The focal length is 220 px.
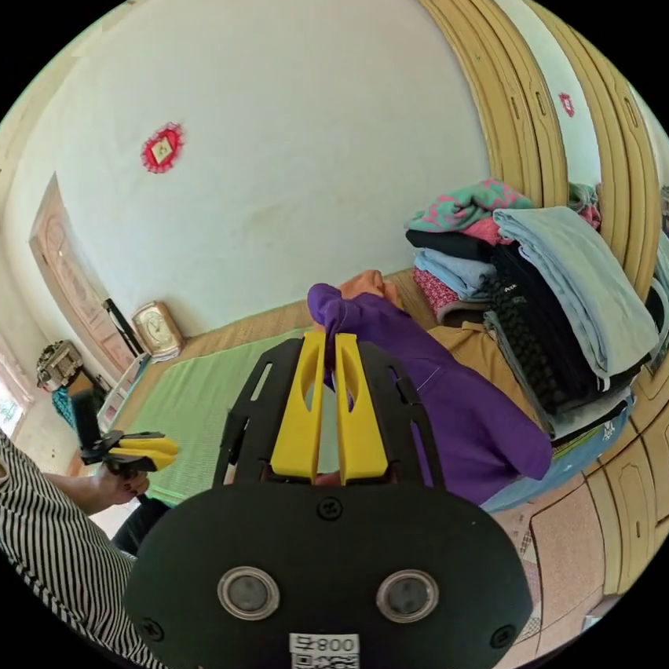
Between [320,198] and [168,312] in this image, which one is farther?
[168,312]

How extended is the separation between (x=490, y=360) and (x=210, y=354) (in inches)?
50.57

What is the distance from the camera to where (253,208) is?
3.139 ft

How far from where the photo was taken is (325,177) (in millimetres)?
887

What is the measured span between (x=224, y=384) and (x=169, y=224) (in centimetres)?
96.5

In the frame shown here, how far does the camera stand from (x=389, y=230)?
102.9 centimetres

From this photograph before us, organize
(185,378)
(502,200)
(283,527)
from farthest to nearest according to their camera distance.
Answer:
(185,378), (502,200), (283,527)

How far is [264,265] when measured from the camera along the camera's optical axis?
44.44 inches

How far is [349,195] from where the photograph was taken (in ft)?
3.071

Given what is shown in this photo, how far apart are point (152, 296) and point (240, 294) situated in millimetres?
690

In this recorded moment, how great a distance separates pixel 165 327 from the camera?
1.241 m

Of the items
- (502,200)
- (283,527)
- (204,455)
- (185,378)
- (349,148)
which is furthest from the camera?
(185,378)

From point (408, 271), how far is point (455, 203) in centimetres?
57.3

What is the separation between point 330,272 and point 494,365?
2.983ft

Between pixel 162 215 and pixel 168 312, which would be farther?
pixel 168 312

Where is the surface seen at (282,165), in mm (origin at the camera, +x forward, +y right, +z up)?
(845, -242, 798)

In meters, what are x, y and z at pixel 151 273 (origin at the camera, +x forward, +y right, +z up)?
(1.102, -1.187, 0.401)

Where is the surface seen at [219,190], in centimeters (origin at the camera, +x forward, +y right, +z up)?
(88.7, -57.8, 73.3)

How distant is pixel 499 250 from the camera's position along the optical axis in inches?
18.77

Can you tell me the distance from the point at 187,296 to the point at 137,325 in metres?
0.566

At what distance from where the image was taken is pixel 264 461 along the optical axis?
0.059 meters

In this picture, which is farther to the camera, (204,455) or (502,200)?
(204,455)

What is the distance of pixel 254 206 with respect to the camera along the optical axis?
0.953 meters
